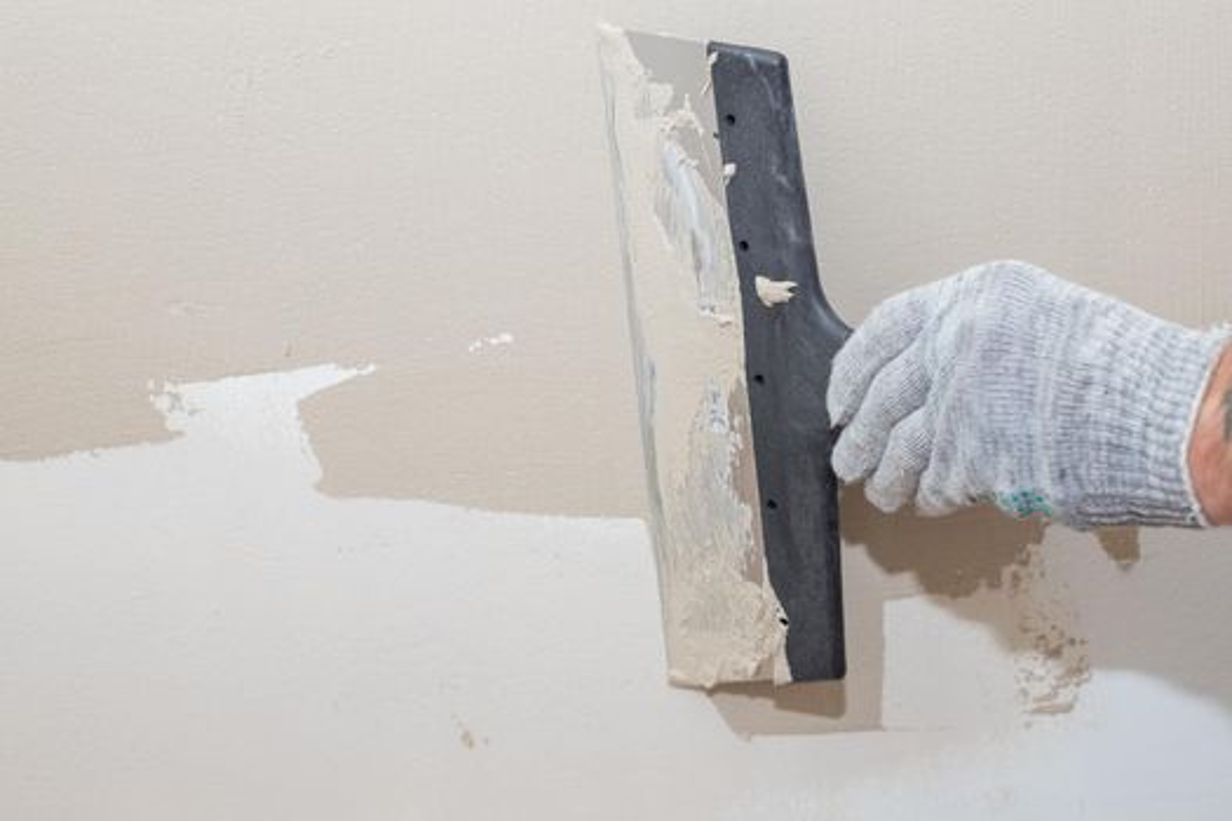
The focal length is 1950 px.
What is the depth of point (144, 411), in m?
0.794
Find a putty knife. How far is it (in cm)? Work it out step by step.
Position in the image: (728, 360)
Opposite edges: (686, 41), (766, 679)
Apparent size = sqrt((766 - 686)^2 + (679 - 41)^2) = 643 px
Actual size ≈ 25.1 cm
Depth = focal length * actual size / apparent size = 1950 * 25.1 / 643 = 76.1 cm
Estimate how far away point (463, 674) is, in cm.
81.9
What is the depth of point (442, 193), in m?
0.772
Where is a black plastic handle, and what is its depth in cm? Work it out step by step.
Position in the image: (782, 353)
Opposite edges: (749, 48), (820, 676)
Apparent size = sqrt((820 - 749)^2 + (676 - 48)^2) = 632 px
Actual size ≈ 24.4 cm
Depth = focal length * actual size / apparent size = 1950 * 24.4 / 632 = 75.3 cm
